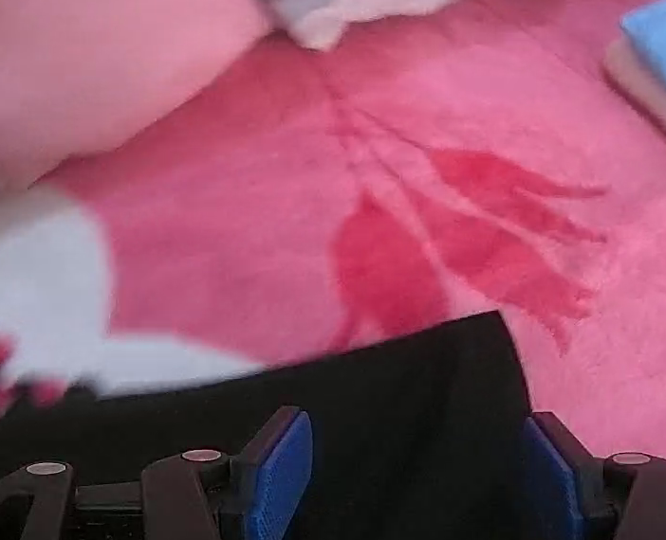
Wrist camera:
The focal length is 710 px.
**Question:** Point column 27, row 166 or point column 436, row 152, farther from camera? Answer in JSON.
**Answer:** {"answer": "point column 436, row 152"}

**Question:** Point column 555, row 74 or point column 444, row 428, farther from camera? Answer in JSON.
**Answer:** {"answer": "point column 555, row 74"}

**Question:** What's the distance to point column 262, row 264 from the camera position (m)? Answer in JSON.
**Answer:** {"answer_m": 0.229}

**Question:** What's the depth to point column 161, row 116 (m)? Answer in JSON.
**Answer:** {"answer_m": 0.249}

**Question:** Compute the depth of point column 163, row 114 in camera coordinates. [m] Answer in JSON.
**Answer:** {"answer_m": 0.251}

